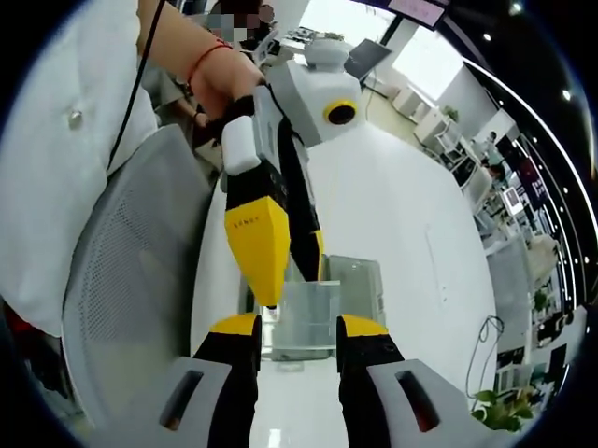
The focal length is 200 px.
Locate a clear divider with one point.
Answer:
(301, 317)

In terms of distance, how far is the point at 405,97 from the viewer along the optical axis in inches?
127.79

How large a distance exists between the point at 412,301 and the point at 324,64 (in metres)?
0.459

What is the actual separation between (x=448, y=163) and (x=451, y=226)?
3185 mm

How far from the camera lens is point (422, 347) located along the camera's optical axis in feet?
1.076

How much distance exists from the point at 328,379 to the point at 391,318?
6.96 inches

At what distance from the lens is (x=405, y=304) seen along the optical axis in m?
0.366

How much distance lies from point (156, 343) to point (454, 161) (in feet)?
12.757

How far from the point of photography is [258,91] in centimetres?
10.4

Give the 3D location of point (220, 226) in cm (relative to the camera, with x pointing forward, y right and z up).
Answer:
(31.1, -13.2, 0.4)

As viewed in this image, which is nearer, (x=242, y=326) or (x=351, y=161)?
(x=242, y=326)

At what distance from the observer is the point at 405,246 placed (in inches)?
17.54

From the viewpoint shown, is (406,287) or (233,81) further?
(406,287)

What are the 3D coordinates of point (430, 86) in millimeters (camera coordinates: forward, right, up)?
(3103, 3209, 3507)

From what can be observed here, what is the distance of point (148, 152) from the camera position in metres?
0.176

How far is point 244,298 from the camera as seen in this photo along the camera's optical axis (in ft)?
0.896

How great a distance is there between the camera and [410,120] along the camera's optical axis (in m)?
3.665

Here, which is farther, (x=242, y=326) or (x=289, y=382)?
(x=289, y=382)
